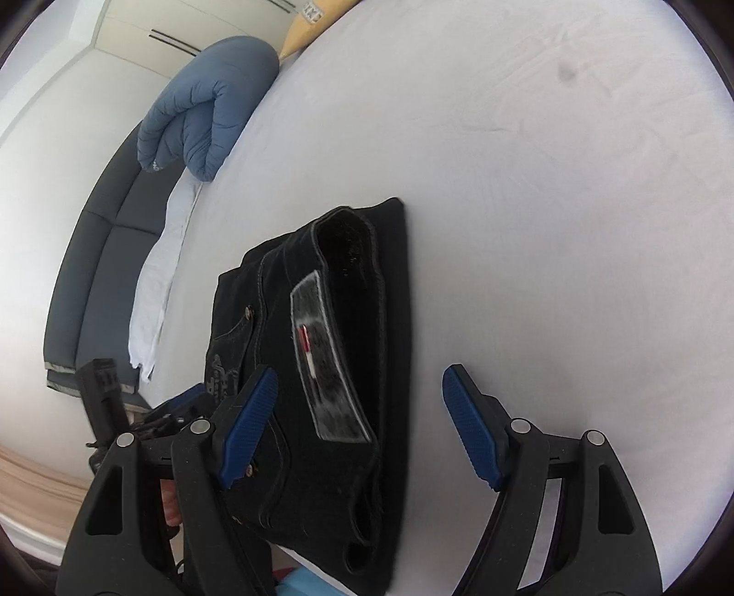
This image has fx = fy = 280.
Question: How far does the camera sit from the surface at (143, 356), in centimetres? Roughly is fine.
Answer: 93 cm

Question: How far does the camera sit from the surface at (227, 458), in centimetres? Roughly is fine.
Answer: 6 cm

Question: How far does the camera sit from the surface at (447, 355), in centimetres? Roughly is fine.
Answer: 13 cm

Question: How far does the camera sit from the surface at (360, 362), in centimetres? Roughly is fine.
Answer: 13 cm

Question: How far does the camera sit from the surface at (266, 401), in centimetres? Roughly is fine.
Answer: 11 cm

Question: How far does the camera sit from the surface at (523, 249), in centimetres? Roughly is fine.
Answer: 11 cm

